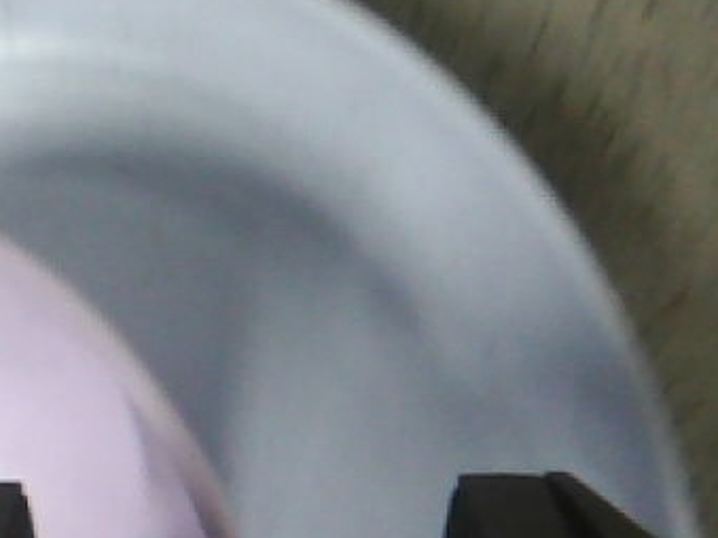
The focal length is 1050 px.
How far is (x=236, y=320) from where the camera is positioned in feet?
0.61

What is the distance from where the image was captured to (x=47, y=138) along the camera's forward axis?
18.9 cm

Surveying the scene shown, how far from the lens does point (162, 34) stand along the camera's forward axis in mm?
179

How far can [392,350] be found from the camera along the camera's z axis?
6.98 inches

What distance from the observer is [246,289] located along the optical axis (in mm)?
185

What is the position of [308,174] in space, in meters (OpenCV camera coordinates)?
(-0.009, -0.016, 0.180)

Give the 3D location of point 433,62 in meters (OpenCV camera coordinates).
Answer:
(0.014, -0.039, 0.201)

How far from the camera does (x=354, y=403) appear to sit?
18.1cm

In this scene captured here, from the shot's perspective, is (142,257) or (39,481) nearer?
(39,481)

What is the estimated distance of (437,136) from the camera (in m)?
0.17

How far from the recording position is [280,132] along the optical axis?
18.0 centimetres

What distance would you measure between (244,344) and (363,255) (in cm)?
2.7

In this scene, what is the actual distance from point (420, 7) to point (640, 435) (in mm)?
91

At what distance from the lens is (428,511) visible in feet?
0.58

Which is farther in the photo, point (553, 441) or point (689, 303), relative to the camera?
point (689, 303)

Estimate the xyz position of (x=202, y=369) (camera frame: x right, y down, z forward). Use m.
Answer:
(-0.028, 0.018, 0.185)

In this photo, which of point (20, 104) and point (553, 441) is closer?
point (553, 441)

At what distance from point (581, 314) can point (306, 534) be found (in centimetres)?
6.0

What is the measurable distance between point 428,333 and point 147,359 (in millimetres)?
51

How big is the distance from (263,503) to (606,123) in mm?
92

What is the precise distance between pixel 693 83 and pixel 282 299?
8.3 cm
